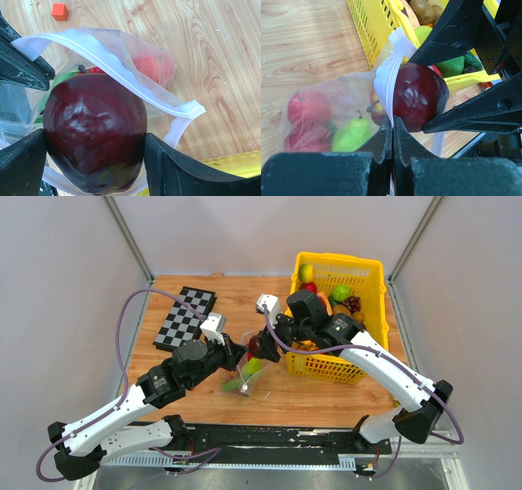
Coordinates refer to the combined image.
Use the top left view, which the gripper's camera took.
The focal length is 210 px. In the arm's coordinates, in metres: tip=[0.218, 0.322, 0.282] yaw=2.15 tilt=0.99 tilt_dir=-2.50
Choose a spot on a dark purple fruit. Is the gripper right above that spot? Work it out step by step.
Dark purple fruit: at (95, 126)
Going straight down, the gripper lands at: (95, 135)
Offset right in the picture ~ 0.005 m
Offset up in the picture ~ 0.005 m
Picture right, in the arm's axes = (cos(yaw), sin(yaw)) = (cos(2.15), sin(2.15)) = (-0.547, 0.837)
Picture up, in the arm's axes = (-sin(yaw), cos(yaw)) = (-0.837, -0.547)
Move = offset right * picture right + offset up * picture up = 0.005 * (-0.547, 0.837) + 0.005 * (-0.837, -0.547) = (-0.007, 0.001) m
Target = tip + move = (0.218, 0.322) + (-0.007, 0.001) = (0.211, 0.323) m
Distance to move = sqrt((-0.007)**2 + 0.001**2) = 0.007 m
Lined up (within 0.02 m)? 0.007 < 0.02, so yes
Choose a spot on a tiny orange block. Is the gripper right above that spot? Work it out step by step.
Tiny orange block: at (60, 11)
Going straight down, the gripper lands at: (95, 135)
Offset right in the picture ~ -0.109 m
Offset up in the picture ~ 0.249 m
Picture right, in the arm's axes = (cos(yaw), sin(yaw)) = (cos(2.15), sin(2.15)) = (-0.547, 0.837)
Picture up, in the arm's axes = (-sin(yaw), cos(yaw)) = (-0.837, -0.547)
Move = offset right * picture right + offset up * picture up = -0.109 * (-0.547, 0.837) + 0.249 * (-0.837, -0.547) = (-0.149, -0.227) m
Target = tip + move = (0.218, 0.322) + (-0.149, -0.227) = (0.069, 0.095) m
Distance to move = sqrt((-0.149)**2 + (-0.227)**2) = 0.272 m
Lined up (within 0.02 m)? 0.272 >= 0.02, so no
